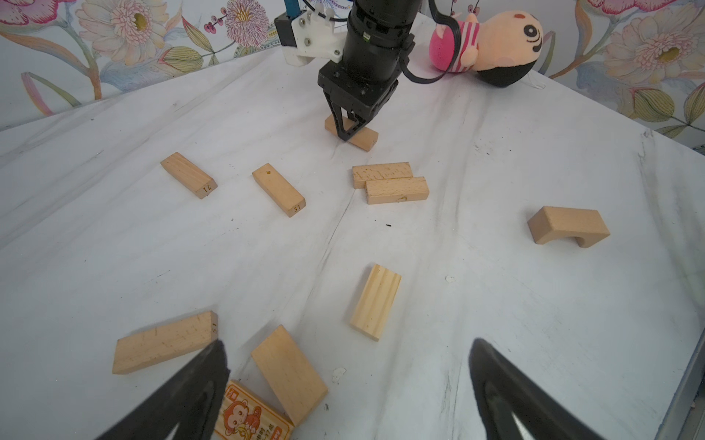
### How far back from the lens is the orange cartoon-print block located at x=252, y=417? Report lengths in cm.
18.2 cm

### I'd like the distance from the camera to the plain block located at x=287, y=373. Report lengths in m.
0.184 m

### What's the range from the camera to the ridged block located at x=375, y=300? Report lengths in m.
0.230 m

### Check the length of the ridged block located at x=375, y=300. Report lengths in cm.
6.0 cm

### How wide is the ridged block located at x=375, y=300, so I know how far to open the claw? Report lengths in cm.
2.9 cm

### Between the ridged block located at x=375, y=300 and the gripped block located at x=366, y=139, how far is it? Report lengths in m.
0.208 m

